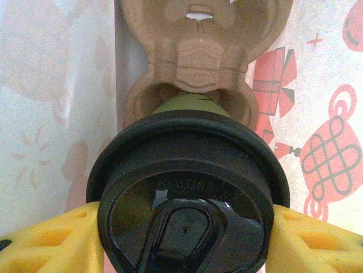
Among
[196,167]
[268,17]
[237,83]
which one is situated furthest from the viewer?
[237,83]

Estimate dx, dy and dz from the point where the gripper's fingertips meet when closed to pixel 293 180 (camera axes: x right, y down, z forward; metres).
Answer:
(0.062, -0.010, 0.030)

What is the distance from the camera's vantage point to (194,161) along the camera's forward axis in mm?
69

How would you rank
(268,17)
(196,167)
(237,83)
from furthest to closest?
(237,83) → (268,17) → (196,167)

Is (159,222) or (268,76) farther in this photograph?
(268,76)

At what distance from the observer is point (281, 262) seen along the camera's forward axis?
0.252 ft

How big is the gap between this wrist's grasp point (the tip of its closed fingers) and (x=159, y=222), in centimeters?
1.6

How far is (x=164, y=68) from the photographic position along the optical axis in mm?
162

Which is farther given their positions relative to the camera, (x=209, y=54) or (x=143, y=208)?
(x=209, y=54)

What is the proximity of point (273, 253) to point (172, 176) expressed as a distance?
0.049 m

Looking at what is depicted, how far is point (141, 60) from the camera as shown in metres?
0.191

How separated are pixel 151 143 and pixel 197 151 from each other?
0.018 metres

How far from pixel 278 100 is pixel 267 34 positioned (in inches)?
1.79

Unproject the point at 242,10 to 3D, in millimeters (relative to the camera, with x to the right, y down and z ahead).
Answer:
(45, -93, 162)

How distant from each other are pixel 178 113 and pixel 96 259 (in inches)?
2.56

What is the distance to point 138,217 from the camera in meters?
0.081

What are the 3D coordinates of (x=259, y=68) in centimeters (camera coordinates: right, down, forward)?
(5.9, -5.1, 16.7)

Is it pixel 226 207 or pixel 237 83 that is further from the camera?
pixel 237 83

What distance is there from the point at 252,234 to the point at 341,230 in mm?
28

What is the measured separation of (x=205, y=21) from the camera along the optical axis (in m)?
0.170

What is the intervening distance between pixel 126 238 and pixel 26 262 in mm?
34

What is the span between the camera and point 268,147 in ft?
0.288

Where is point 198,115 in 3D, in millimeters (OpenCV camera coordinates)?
(6, -8, 83)

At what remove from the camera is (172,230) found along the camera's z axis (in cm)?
8.2

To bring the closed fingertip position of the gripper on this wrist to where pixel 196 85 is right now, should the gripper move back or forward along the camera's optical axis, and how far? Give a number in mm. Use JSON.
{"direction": "forward", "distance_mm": 73}

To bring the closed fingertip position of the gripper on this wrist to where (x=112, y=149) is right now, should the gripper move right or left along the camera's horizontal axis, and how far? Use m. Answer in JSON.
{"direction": "left", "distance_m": 0.028}

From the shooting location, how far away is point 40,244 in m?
0.070
